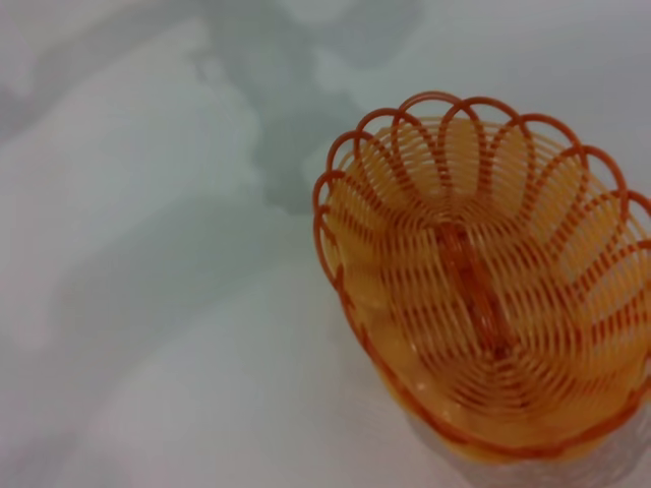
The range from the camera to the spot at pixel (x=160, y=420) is 28.4 centimeters.
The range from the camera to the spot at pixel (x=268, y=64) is 46.6 centimeters.
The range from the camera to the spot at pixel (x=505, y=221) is 30.1 centimeters.
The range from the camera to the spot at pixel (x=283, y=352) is 30.3 centimeters.
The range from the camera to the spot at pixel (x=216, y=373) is 29.8 centimeters.
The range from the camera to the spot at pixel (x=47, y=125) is 43.7 centimeters.
